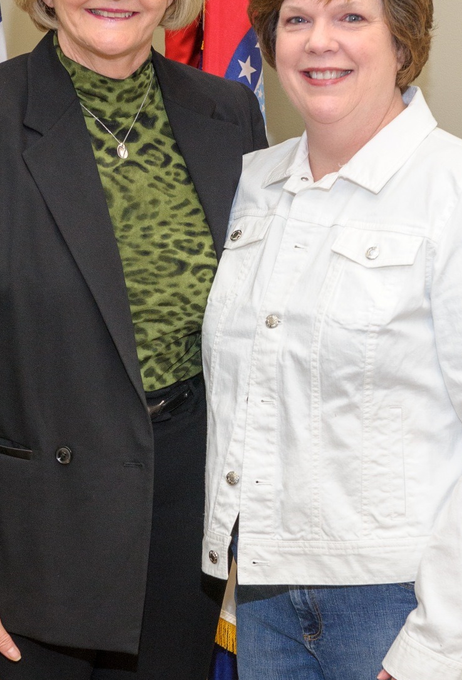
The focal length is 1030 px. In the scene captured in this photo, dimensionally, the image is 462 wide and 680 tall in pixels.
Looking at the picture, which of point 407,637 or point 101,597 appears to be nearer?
point 407,637

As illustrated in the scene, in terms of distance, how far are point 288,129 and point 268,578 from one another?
4.25 ft

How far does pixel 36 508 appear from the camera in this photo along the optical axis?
59.5 inches

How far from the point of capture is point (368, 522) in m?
1.34

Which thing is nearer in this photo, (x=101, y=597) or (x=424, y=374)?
(x=424, y=374)

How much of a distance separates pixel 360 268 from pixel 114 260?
0.37m

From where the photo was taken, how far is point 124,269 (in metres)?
1.51

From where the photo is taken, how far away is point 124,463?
1.51 meters

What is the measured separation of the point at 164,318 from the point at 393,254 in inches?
15.3

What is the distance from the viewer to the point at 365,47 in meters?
1.36

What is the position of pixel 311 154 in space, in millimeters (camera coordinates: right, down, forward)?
(118, -272, 1499)

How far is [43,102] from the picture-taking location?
1.54 metres

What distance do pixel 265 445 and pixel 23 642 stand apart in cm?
50

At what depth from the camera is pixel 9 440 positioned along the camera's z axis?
4.98 ft

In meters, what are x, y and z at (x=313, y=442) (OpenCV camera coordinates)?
(0.11, 0.13, 1.36)

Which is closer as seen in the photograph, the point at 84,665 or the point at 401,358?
the point at 401,358

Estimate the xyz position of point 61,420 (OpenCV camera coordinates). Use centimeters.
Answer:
(-24, 12, 149)

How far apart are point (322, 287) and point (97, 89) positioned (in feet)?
1.72

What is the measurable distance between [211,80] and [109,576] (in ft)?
2.86

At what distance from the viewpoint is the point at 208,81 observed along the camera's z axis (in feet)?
5.92

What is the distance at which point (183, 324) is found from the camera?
5.07ft
